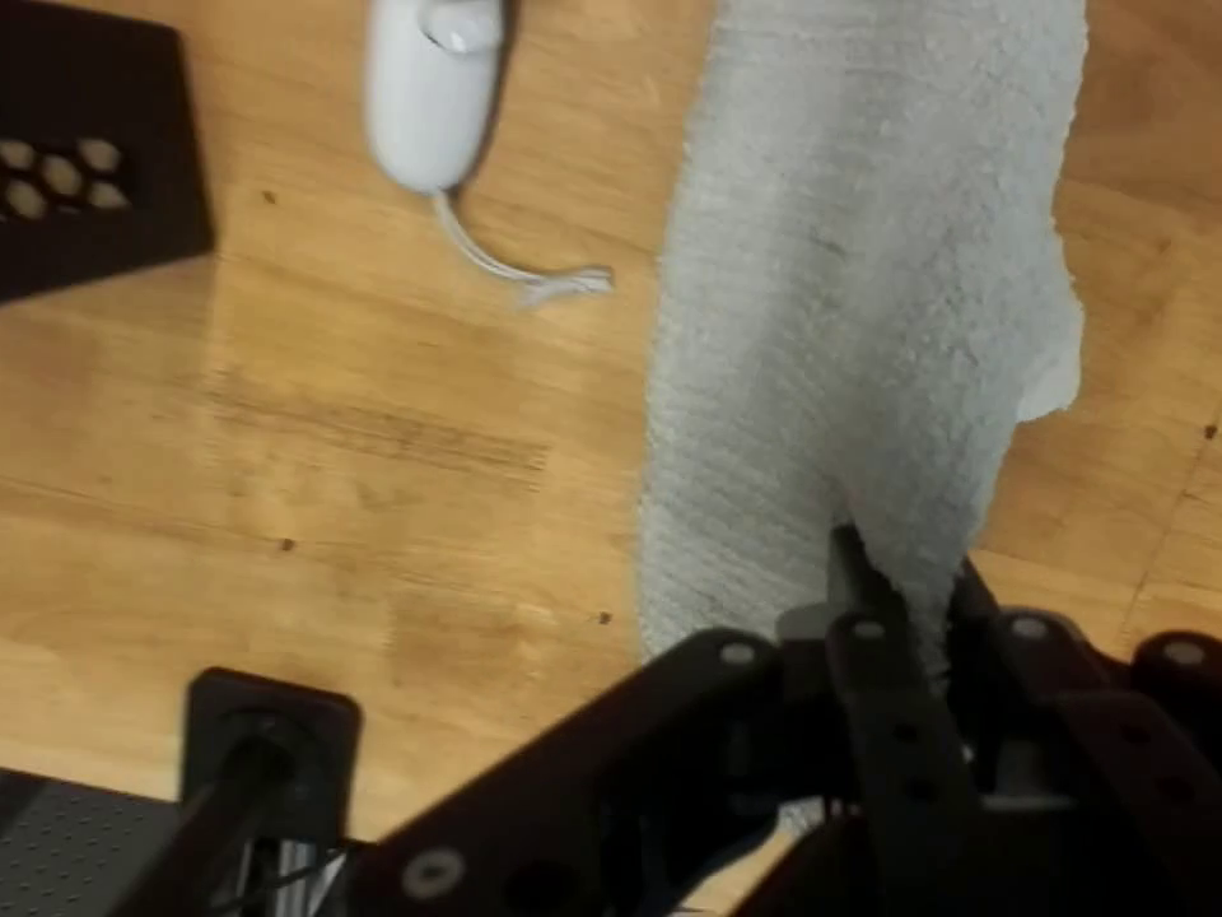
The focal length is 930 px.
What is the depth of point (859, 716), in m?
0.100
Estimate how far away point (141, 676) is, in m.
0.428
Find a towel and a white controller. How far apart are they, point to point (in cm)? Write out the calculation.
Towel: at (867, 322), depth ≈ 16.3 cm
White controller: at (437, 36), depth ≈ 30.2 cm
Gap across the image ≈ 16.4 cm
Depth gap = 30.2 − 16.3 = 13.9 cm
Straight-line distance = √(gap across the image² + depth gap²) = √(16.4² + 13.9²) = 21.5 cm
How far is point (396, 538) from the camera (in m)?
0.406
